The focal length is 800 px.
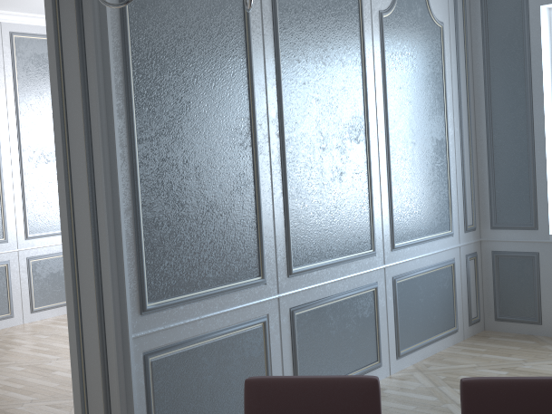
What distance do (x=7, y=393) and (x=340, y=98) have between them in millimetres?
2696

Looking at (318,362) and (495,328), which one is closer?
(318,362)

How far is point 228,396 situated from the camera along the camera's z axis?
373cm

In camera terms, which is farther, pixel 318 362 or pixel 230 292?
pixel 318 362

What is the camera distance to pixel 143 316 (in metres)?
3.32

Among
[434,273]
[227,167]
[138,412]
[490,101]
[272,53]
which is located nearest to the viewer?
[138,412]

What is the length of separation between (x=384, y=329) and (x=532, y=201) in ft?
5.10

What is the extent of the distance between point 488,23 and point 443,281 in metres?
1.84

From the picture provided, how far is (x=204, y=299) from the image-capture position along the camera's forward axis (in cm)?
361

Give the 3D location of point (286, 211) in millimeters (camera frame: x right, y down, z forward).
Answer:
(54, 23, 4074)

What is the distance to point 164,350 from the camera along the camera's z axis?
341 cm

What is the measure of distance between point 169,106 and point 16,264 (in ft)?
13.5

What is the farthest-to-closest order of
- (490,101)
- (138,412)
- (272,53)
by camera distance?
(490,101)
(272,53)
(138,412)

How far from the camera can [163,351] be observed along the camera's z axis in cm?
340

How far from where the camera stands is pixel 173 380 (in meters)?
3.45

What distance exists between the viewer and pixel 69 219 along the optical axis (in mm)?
3321

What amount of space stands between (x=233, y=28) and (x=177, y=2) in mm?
373

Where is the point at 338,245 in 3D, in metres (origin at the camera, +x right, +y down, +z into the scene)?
(0.34, 0.21, 4.45)

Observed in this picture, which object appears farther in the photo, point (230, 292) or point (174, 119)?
point (230, 292)

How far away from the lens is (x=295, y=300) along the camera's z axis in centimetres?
414

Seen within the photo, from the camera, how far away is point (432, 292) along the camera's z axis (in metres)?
5.30

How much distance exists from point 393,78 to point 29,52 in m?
3.70

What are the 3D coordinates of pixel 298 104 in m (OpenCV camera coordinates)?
(0.12, -0.53, 4.17)
